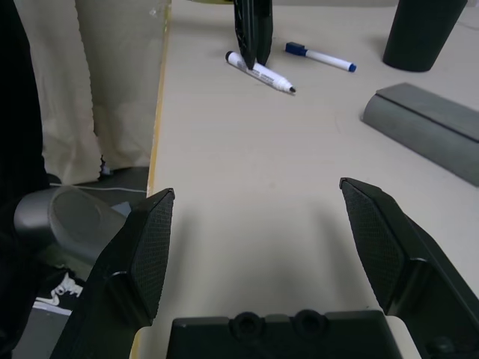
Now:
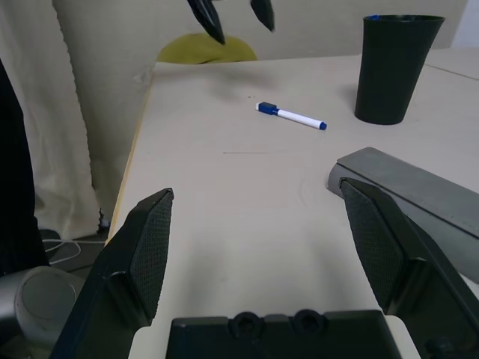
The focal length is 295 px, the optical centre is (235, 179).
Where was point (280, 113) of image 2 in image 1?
[308, 54]
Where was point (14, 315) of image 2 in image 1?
[48, 225]
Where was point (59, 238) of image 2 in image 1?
[60, 183]
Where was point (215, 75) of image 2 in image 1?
hidden
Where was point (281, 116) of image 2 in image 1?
[310, 57]
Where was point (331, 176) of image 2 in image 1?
[367, 108]
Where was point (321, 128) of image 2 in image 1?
[350, 70]
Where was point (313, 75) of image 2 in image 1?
[336, 25]
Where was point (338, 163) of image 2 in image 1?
[377, 94]
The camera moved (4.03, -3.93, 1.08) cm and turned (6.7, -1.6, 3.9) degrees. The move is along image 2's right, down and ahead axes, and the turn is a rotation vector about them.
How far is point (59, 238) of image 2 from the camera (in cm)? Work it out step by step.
Same point in image 1: (60, 183)
Lens distortion: small
With the camera's turn undone = (60, 183) rotated by (-6.7, 1.6, -3.9) degrees = (71, 229)
Parallax in x = 71 - 59 = 12 px
Pixels from centre = 71 - 235 = -164 px
Depth = (focal length * move right - pixels from centre * move ahead) / parallax = (295 * 4.03 - (-164) * 1.08) / 12 = (1188.85 - (-177.12)) / 12 = 1365.97 / 12 = 113.8 cm
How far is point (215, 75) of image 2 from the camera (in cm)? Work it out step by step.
Same point in image 1: hidden, so can't triangulate
Depth by eye: about 59.1 cm
